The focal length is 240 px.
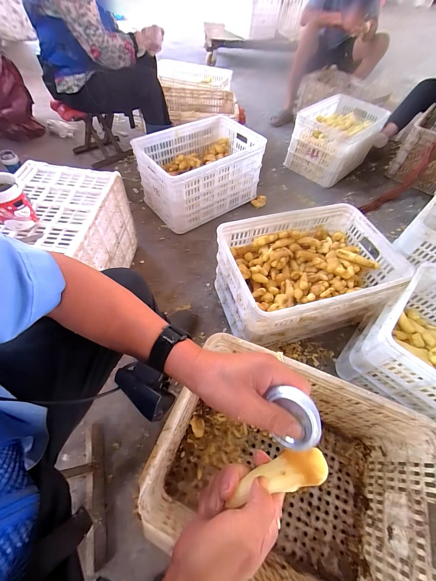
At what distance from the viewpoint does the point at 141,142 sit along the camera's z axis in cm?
106.5

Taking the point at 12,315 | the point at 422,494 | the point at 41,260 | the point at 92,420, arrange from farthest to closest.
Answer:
the point at 92,420 > the point at 422,494 > the point at 41,260 > the point at 12,315

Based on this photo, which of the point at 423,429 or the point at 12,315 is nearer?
the point at 12,315

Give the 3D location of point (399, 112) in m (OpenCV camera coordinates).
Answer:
(1.245, -1.221, 1.651)

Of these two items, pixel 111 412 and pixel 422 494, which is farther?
pixel 111 412

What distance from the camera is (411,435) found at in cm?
53.1

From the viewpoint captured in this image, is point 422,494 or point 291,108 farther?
point 291,108

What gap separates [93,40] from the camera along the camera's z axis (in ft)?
3.08

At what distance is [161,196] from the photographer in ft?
3.53

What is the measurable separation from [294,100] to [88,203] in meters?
2.13

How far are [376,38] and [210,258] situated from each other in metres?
1.99

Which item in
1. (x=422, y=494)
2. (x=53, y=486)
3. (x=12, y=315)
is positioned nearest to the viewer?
(x=12, y=315)

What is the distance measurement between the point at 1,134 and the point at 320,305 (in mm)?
2060

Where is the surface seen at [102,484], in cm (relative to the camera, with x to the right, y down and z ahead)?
(-29.4, 49.6, 61.4)

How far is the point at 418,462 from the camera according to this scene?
0.51 m

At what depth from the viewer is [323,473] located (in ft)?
0.82

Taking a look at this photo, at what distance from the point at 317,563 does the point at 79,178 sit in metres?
1.20

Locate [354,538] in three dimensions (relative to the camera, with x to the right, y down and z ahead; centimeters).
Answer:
(32.7, 59.4, 57.5)

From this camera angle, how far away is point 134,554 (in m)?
0.55

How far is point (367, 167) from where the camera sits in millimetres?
1588

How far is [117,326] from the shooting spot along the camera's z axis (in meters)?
0.27

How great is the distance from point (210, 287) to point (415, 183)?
1443 millimetres

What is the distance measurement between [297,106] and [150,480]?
2453 millimetres
